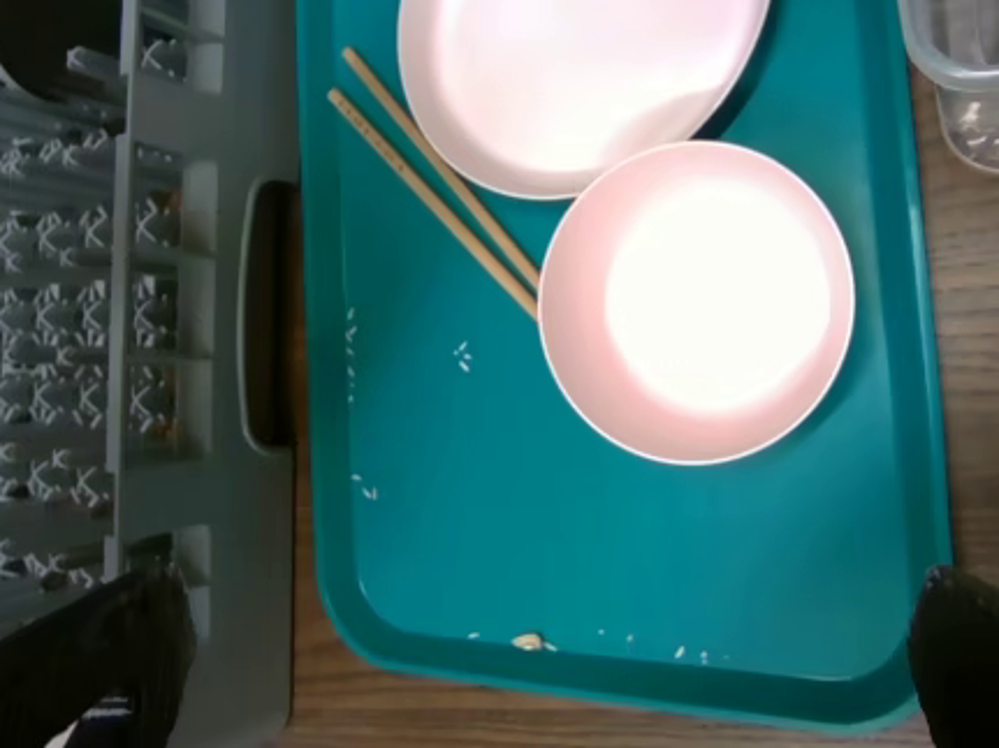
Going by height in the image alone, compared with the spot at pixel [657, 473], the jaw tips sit lower.
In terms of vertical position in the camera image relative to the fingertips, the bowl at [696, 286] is further up.
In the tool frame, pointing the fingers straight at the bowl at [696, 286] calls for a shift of 61 mm to the right and 45 mm down.
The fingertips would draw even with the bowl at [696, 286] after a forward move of 226 mm.
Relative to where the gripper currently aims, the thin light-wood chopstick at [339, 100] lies 118 mm to the left and 13 mm up.
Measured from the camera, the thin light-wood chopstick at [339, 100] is 417 mm away.
